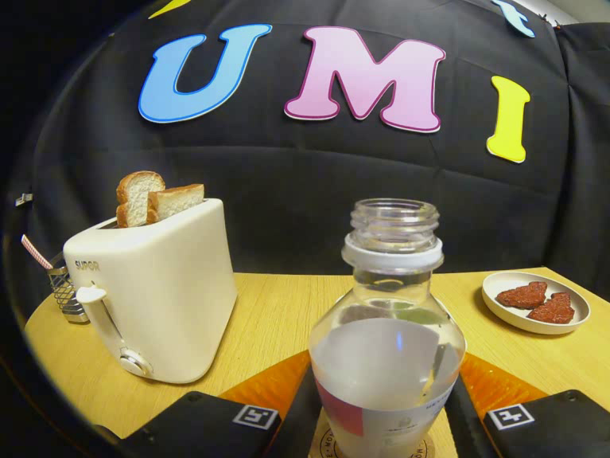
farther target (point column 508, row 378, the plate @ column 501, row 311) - The plate @ column 501, row 311
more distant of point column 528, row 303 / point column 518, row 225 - Point column 518, row 225
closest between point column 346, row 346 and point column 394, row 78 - Point column 346, row 346
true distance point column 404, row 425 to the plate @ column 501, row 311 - 0.29 metres
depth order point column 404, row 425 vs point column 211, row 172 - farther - Point column 211, row 172
